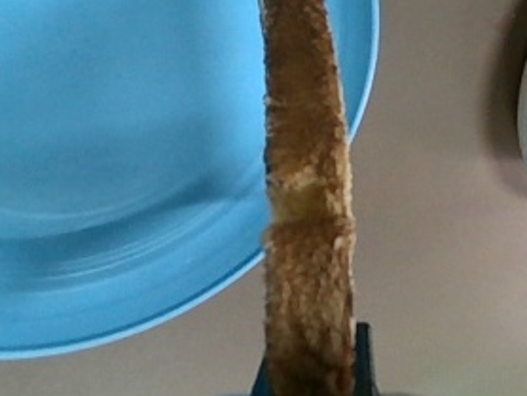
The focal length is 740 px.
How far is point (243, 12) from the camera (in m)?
0.265
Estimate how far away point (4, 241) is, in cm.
24.5
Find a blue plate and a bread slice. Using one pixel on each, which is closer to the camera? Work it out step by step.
Blue plate: at (12, 38), depth ≈ 22.0 cm
Bread slice: at (311, 234), depth ≈ 12.6 cm
Compare the depths: 12.6 < 22.0
Closer: bread slice
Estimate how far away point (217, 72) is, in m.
0.269
